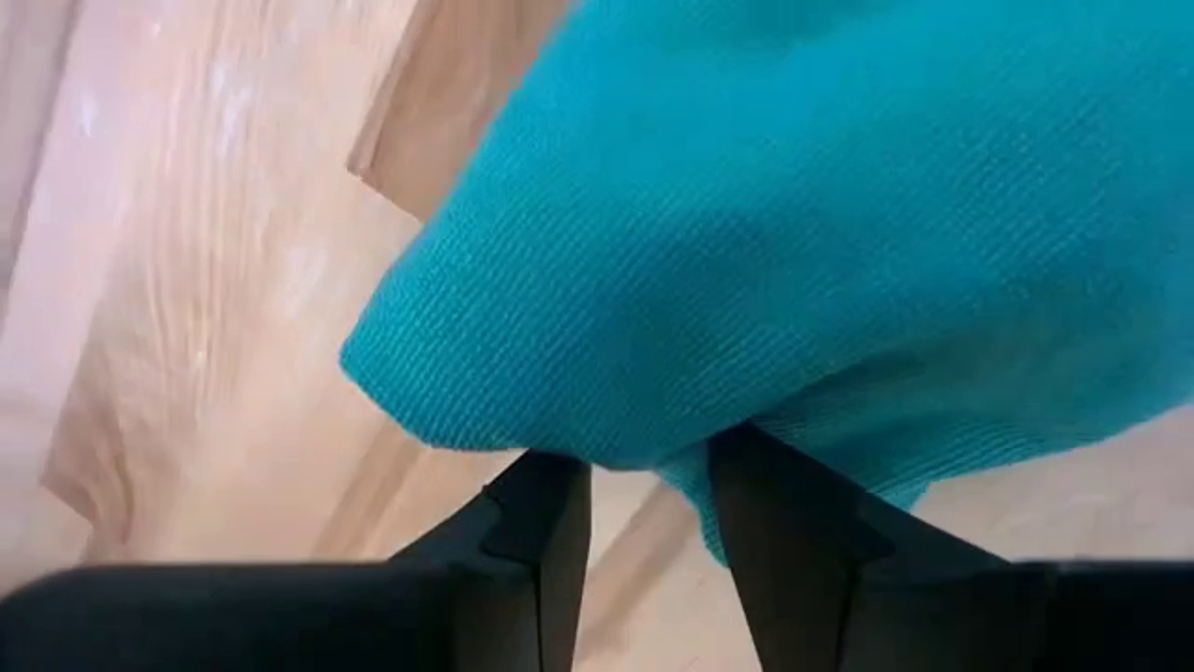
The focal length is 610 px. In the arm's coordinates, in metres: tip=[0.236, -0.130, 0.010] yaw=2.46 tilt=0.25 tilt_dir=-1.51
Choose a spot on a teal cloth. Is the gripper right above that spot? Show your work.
Teal cloth: pixel (814, 221)
Going straight down, the gripper lands at: (657, 448)
Offset right in the image ≈ 0.022 m
Offset up in the image ≈ 0.040 m
Image right, in the arm's axes = (cos(yaw), sin(yaw)) = (cos(2.46), sin(2.46)) = (-0.777, 0.630)
Image up, in the arm's axes = (-sin(yaw), cos(yaw)) = (-0.630, -0.777)
Move = offset right * image right + offset up * image up = 0.022 * (-0.777, 0.630) + 0.040 * (-0.630, -0.777) = (-0.042, -0.017) m
Goal = tip + move = (0.236, -0.130) + (-0.042, -0.017) = (0.194, -0.147) m
Distance to move = sqrt((-0.042)^2 + (-0.017)^2) = 0.045 m
Lined up (within 0.02 m)? 0.045 >= 0.02, so no
